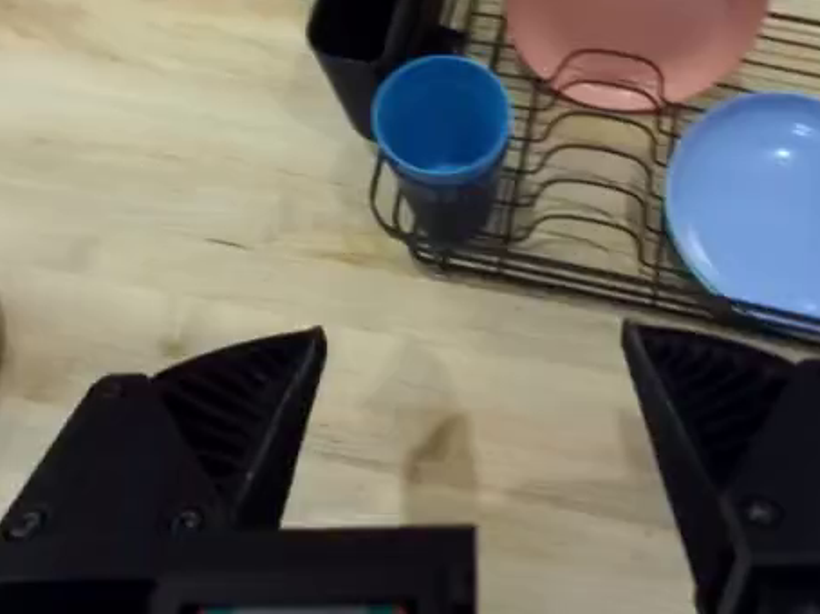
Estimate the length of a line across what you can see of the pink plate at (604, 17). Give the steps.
Actual size ≈ 17.0 cm
Opposite edges: (512, 37), (754, 37)
Apparent size = 754 − 512 = 242 px
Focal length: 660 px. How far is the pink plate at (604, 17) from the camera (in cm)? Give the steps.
Distance = focal length × actual size ÷ apparent size = 660 × 17.0 ÷ 242 = 46.4 cm
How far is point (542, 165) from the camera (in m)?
0.505
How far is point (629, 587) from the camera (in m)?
0.414
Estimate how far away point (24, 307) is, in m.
0.472
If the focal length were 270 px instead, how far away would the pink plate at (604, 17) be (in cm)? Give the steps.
Distance = focal length × actual size ÷ apparent size = 270 × 17.0 ÷ 242 = 19.0 cm
